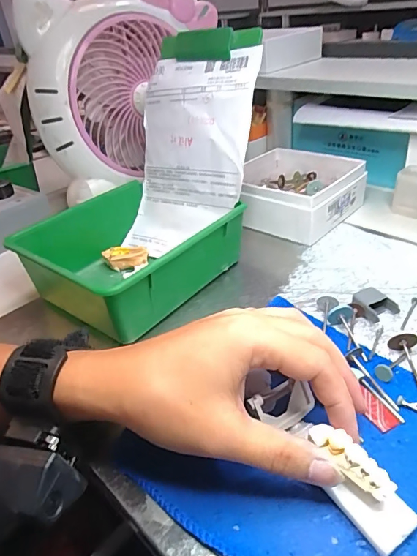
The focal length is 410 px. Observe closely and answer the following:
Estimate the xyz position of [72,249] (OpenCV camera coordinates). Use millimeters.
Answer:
(-138, -29, 414)

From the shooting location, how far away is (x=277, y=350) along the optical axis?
21.0 cm

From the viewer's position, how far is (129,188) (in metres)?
0.449

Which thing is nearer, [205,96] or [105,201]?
[205,96]

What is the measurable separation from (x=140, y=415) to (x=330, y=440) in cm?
9.9

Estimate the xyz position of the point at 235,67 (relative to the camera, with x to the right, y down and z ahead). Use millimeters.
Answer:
(25, -190, 369)

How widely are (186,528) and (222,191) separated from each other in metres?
0.281

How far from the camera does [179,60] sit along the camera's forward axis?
1.331ft

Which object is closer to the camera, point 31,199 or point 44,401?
point 44,401

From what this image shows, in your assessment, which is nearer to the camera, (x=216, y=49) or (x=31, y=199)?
(x=216, y=49)

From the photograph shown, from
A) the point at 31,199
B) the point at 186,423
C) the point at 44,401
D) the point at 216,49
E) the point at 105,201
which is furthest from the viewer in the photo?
the point at 31,199

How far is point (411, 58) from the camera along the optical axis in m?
0.534

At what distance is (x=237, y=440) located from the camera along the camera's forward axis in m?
0.199

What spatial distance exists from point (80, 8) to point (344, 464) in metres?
0.522

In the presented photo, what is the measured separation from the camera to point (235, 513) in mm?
216

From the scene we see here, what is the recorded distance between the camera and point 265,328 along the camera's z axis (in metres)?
0.215

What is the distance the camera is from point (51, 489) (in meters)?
0.206

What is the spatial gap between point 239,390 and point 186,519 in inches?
2.94

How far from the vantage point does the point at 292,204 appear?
0.422 meters

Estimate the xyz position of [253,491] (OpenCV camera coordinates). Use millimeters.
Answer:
(25, 118, 225)

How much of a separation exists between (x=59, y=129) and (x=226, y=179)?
0.226m

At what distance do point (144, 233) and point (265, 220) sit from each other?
0.137 m

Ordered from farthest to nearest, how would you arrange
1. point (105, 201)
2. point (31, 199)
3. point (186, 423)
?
point (31, 199)
point (105, 201)
point (186, 423)
